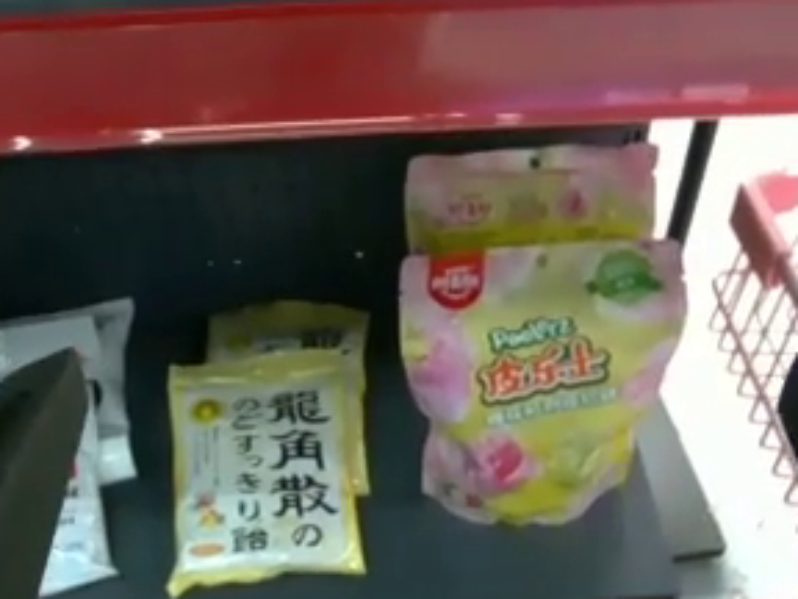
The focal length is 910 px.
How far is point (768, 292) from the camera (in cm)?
52.9
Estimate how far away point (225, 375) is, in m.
0.689
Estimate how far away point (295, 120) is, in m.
0.284
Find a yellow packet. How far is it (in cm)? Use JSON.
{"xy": [261, 409], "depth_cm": 67.3}
